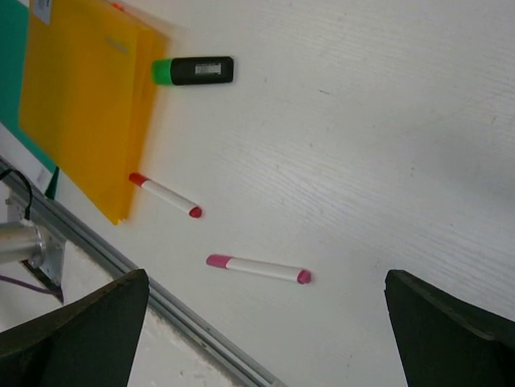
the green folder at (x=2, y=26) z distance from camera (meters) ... 0.640
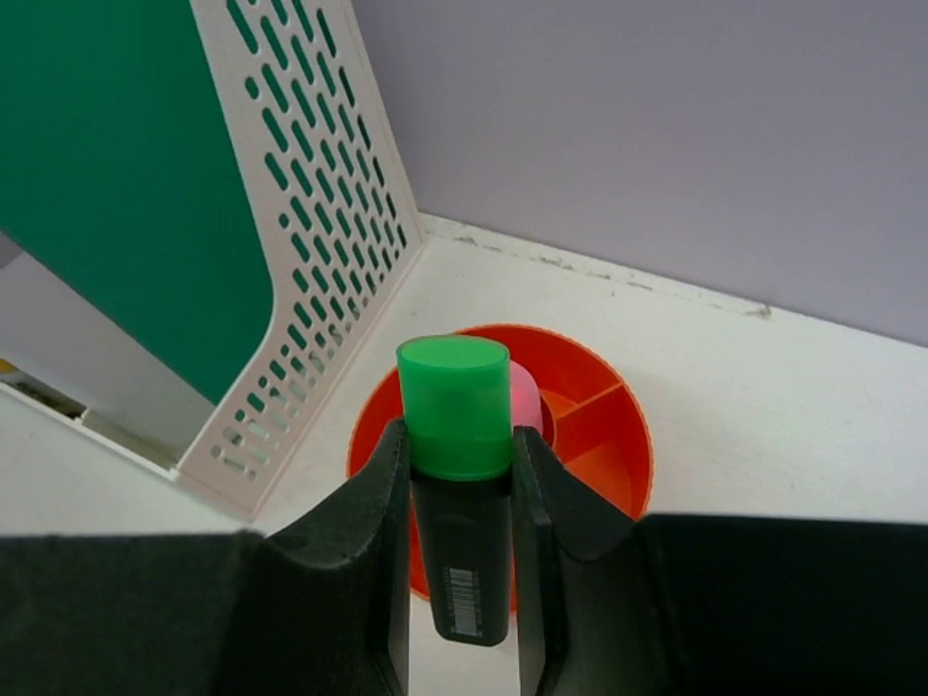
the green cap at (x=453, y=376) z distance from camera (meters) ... 0.125
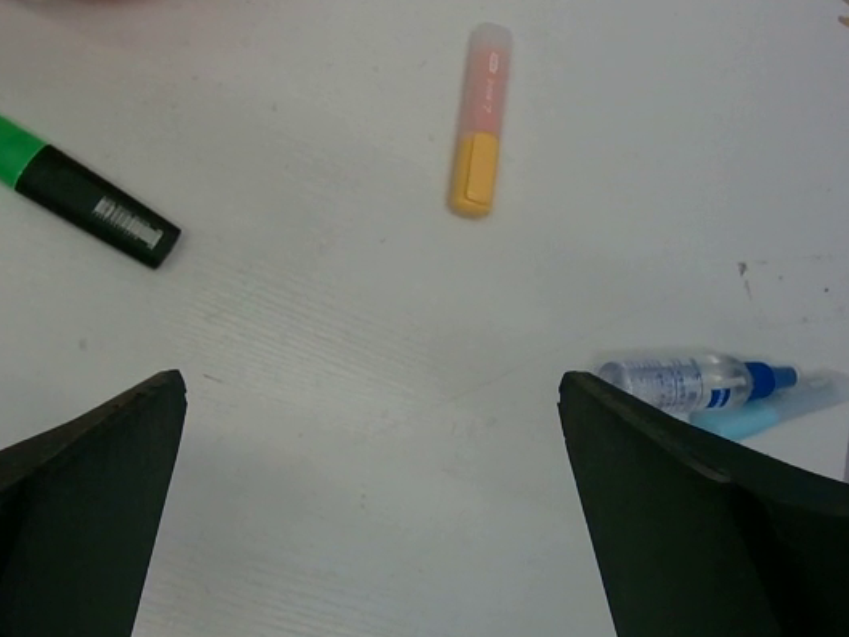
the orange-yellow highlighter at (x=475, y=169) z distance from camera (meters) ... 0.350
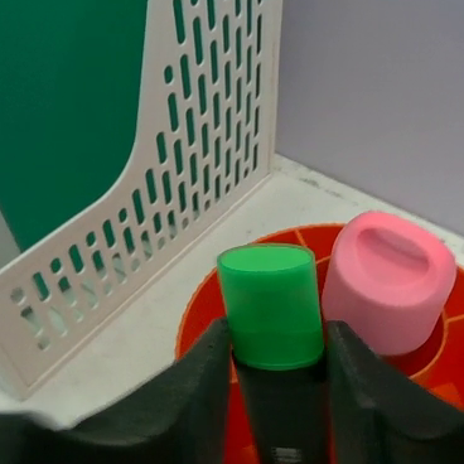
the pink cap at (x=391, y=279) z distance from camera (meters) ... 0.154
